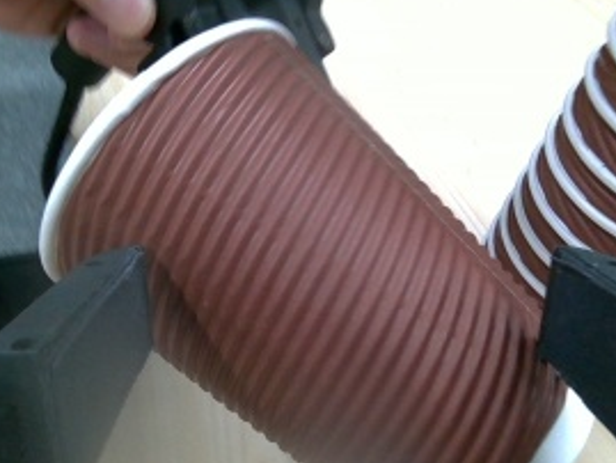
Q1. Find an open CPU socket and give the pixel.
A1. Not in this picture.

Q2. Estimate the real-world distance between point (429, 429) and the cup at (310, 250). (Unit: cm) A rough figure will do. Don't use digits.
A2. Five centimetres.

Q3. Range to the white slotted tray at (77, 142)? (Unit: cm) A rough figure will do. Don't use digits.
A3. No white slotted tray in this image.

